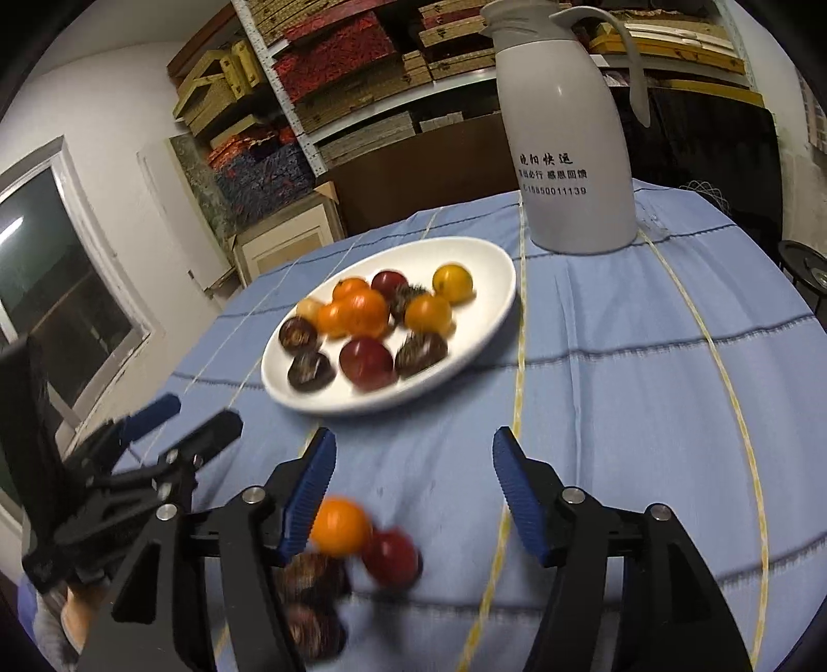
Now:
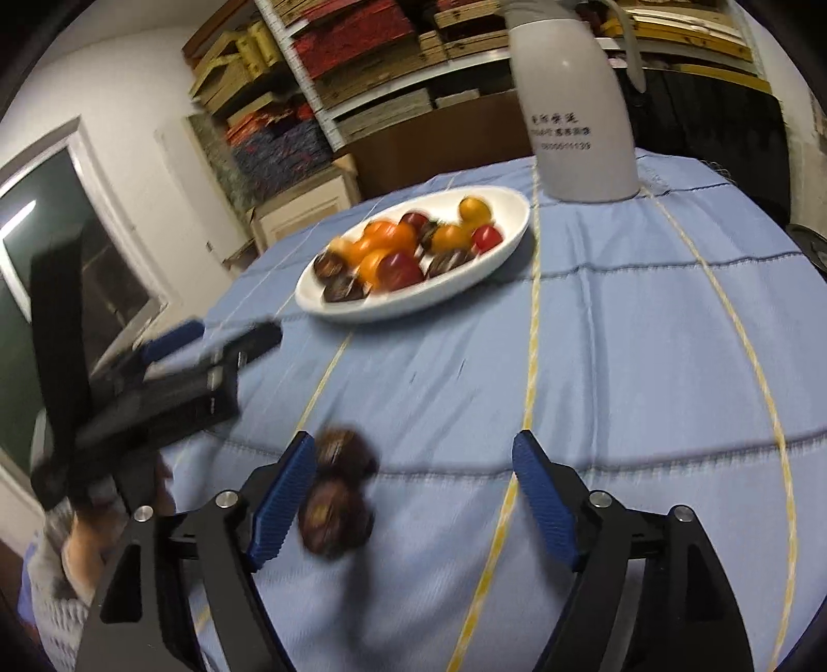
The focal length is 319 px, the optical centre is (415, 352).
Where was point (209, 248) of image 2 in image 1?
[191, 277]
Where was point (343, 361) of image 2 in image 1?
hidden
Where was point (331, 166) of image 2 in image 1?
[312, 192]
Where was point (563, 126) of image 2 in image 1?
[555, 168]
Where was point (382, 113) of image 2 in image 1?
[364, 138]
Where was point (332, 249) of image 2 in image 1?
[299, 313]
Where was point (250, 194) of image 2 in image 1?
[233, 219]
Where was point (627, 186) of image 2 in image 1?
[625, 235]
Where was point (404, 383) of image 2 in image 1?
[373, 494]
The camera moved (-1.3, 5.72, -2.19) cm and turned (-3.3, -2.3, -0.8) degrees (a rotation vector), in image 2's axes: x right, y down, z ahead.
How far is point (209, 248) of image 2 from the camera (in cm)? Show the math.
Match in image 1: (191, 277)
Lens distortion: too large to triangulate
Depth ~ 122.9 cm
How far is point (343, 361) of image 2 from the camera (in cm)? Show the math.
Match in image 1: hidden, so can't triangulate
Depth ~ 25.5 cm
